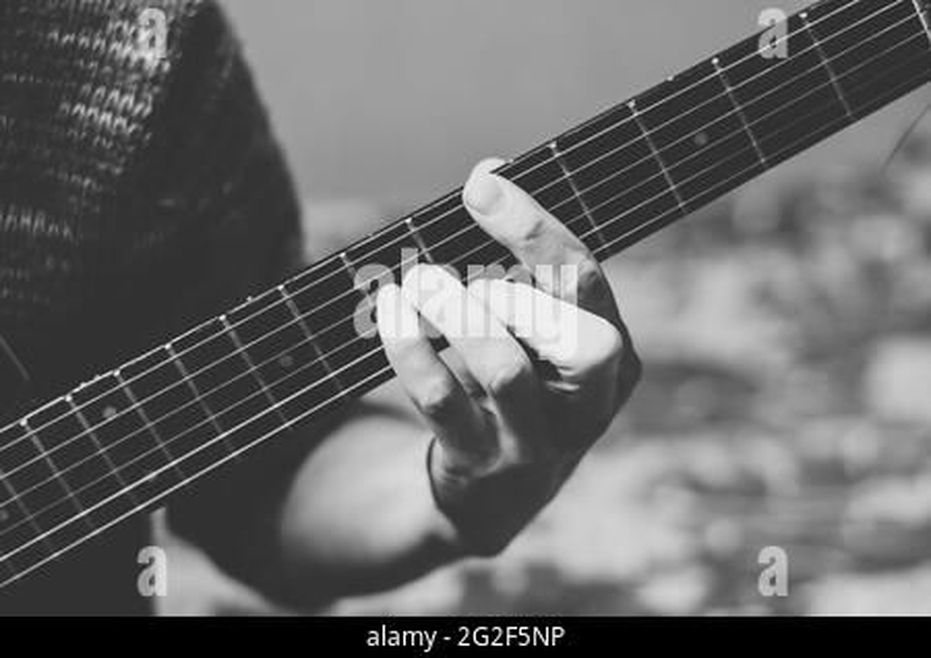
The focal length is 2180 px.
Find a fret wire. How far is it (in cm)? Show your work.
Pixel: (656, 156)
Endpoints: (629, 102), (685, 214)
Size in the image = √((685 − 629)² + (214 − 102)²) = 125 px
True size ≈ 4.7 cm
Depth = focal length × true size / size in the image = 2180 × 4.7 / 125 = 82.0 cm
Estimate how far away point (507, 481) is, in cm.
85.4
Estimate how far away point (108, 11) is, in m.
0.877
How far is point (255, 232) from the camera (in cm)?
93.2
